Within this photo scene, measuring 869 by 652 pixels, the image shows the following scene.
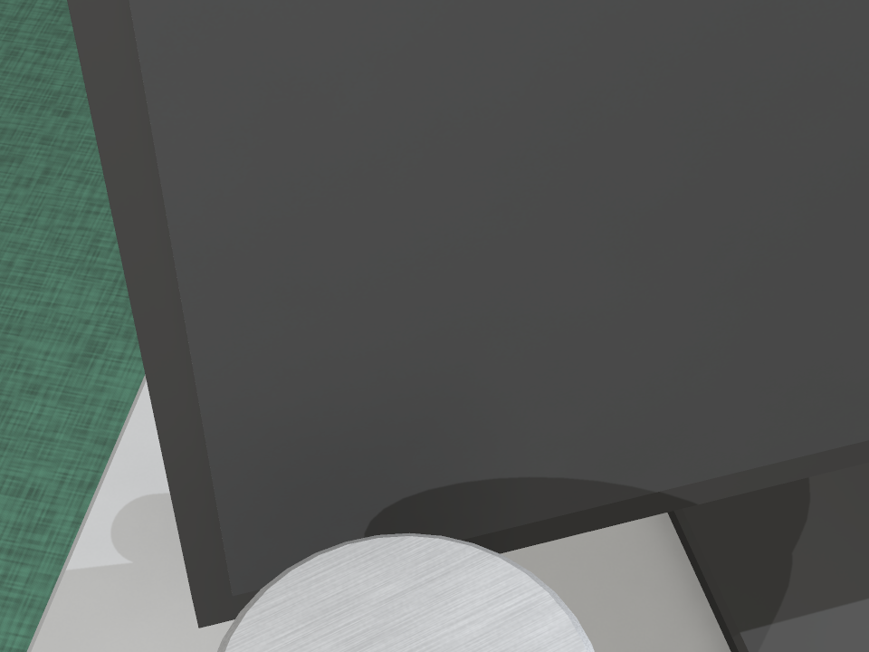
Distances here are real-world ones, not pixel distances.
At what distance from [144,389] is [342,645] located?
249 mm

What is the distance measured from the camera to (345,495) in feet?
1.208

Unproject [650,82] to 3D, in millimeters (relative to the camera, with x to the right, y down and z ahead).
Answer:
(39, -44, 300)

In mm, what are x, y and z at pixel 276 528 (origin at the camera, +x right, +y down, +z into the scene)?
(-35, 45, 370)

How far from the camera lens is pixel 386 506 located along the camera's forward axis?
14.80 inches

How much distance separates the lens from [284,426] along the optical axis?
1.129ft

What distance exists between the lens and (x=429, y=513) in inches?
15.09

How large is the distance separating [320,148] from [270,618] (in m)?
0.091

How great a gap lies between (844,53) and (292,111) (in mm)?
104

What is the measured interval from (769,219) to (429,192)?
0.077 meters

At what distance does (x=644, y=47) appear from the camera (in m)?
0.293

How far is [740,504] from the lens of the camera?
1.657ft

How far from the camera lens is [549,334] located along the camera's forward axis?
34.6cm

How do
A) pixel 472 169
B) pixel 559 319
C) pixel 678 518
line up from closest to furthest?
1. pixel 472 169
2. pixel 559 319
3. pixel 678 518

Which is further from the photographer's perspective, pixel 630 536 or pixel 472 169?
pixel 630 536

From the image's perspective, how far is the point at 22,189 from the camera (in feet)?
6.363

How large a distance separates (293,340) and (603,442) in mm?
90

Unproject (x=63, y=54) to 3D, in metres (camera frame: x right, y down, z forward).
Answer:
(-0.464, -0.339, 2.095)

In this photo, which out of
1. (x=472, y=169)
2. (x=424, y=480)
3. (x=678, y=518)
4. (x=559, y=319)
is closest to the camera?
(x=472, y=169)

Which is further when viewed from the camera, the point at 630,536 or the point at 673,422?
the point at 630,536

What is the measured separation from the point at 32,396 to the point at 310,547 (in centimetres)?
141.7

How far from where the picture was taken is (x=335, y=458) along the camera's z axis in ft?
1.172
